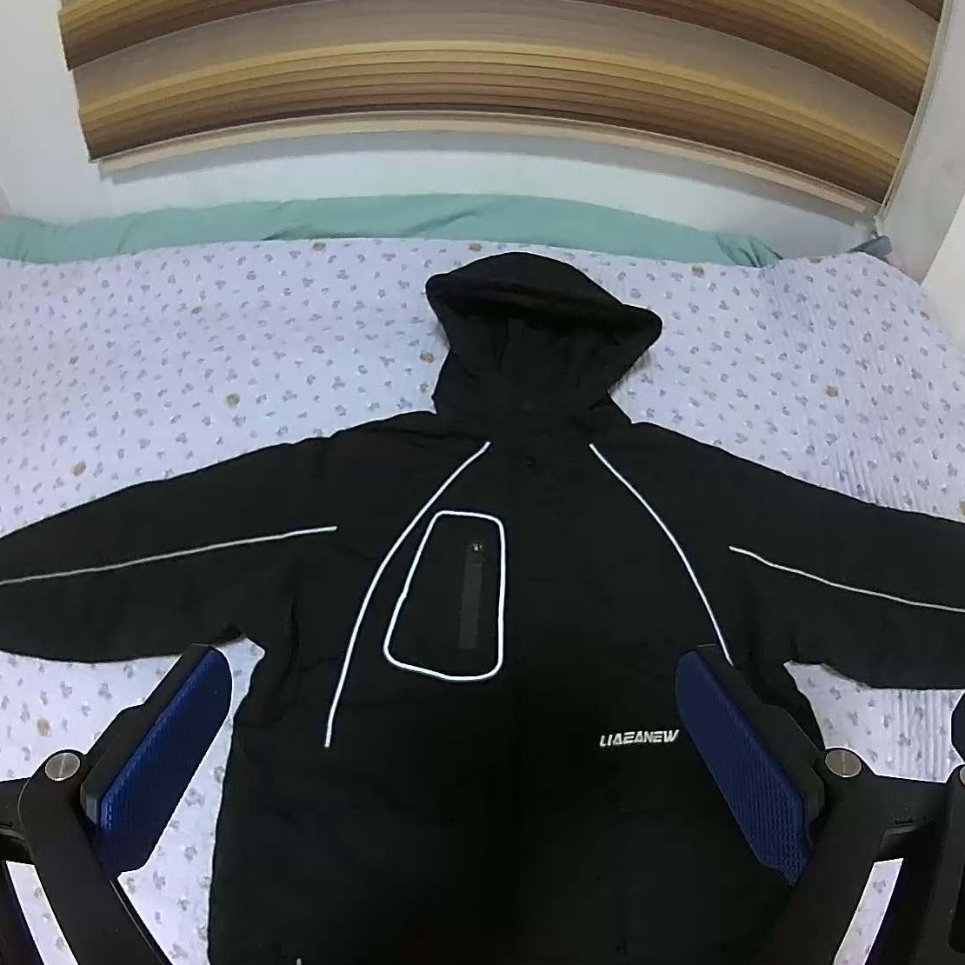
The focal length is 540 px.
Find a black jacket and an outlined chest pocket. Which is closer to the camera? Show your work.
Black jacket: at (471, 817), depth ≈ 37.4 cm
Outlined chest pocket: at (448, 617), depth ≈ 48.8 cm
Depths: 37.4 < 48.8
Closer to the camera: black jacket
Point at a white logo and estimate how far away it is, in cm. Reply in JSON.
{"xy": [635, 735], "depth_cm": 41.7}
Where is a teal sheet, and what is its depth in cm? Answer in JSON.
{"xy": [539, 221], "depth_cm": 76.5}
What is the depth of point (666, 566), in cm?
51.0
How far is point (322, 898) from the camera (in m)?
0.32
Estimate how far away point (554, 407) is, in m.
0.60
